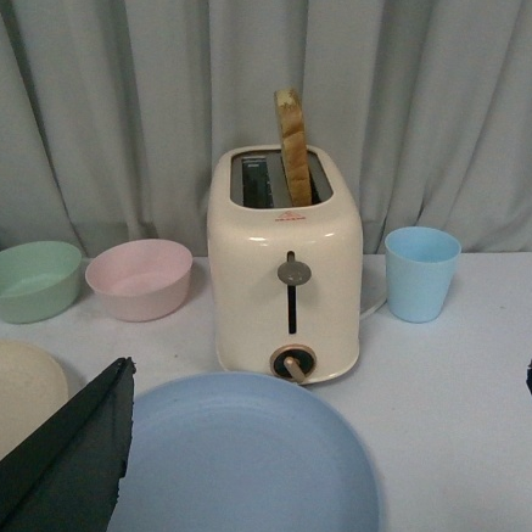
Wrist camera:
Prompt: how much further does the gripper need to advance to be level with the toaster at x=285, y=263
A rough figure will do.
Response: ~226 mm

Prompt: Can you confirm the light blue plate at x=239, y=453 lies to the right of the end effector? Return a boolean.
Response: false

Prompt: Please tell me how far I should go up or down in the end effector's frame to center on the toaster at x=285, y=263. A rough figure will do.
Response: down 115 mm

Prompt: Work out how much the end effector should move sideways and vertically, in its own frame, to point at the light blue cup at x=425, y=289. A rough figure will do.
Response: right 144 mm, down 207 mm

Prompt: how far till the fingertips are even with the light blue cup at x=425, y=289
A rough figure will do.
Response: ~328 mm

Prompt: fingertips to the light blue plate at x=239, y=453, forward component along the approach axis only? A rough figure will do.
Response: ~169 mm

